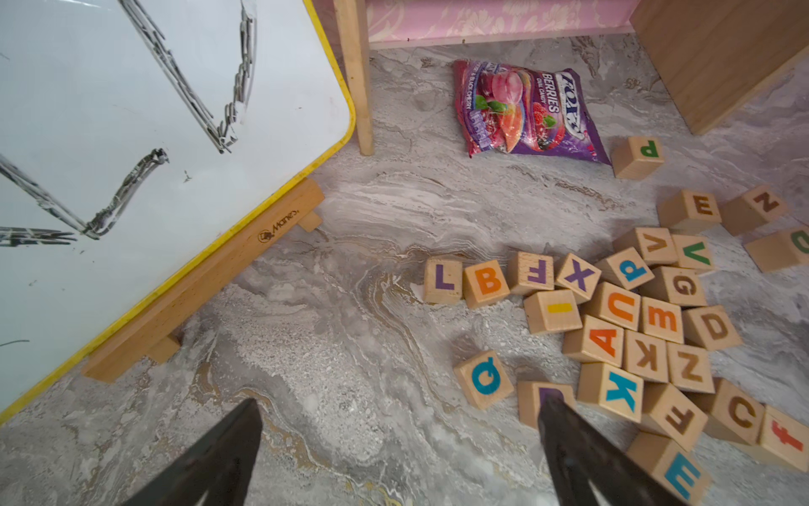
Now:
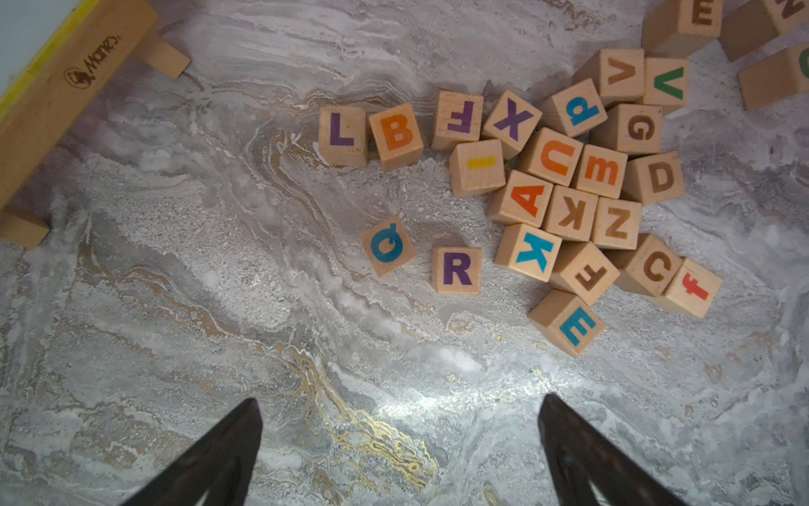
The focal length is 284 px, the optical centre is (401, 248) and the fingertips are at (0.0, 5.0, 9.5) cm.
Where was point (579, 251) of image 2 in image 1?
[661, 392]
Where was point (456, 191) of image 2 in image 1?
[534, 329]
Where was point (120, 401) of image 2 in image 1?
out of view
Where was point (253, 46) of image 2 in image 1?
[368, 213]
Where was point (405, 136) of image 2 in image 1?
[494, 284]
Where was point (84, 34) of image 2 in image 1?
[281, 210]
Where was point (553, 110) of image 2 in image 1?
[609, 269]
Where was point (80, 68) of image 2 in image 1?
[268, 230]
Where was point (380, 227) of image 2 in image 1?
[479, 360]
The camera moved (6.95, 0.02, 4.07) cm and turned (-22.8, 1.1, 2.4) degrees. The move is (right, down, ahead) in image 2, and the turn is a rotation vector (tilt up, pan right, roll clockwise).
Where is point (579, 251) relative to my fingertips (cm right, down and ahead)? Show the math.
Same point in image 1: (661, 392)
Lens distortion: small, but non-square pixels can throw off triangulation
Depth by eye ~ 18.9 cm
Right of the camera = (x - centre x) * depth / focal length = (579 - 401) * 18.9 / 284 = 11.8 cm
Down from the camera = (y - centre y) * depth / focal length = (251 - 248) * 18.9 / 284 = 0.2 cm
From the fingertips = (right, down, depth) - fingertips = (11.8, 0.2, 18.9) - (0.0, 5.0, 9.5) = (11.8, -4.8, 9.4) cm
Is that point where the fingertips would close? no
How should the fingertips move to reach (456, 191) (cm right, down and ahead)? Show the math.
Same point in image 1: (534, 329)
Lens distortion: small
With the camera's turn undone = (534, 329) rotated by (22.8, -1.1, -2.4) degrees = (525, 208)
Parallax in x = 525 - 456 = 69 px
Pixels from centre = 525 - 401 = 124 px
Depth = (focal length * move right - pixels from centre * move ahead) / parallax = (284 * 6.95 - 124 * 4.07) / 69 = (1973.8 - 504.68) / 69 = 1469.12 / 69 = 21.3 cm
Right of the camera ~ 4.1 cm
Down from the camera ~ -4.0 cm
From the fingertips = (right, down, depth) - fingertips = (4.1, -4.0, 21.3) - (0.0, 5.0, 9.5) = (4.1, -9.0, 11.8) cm
Is that point where the fingertips would close? no
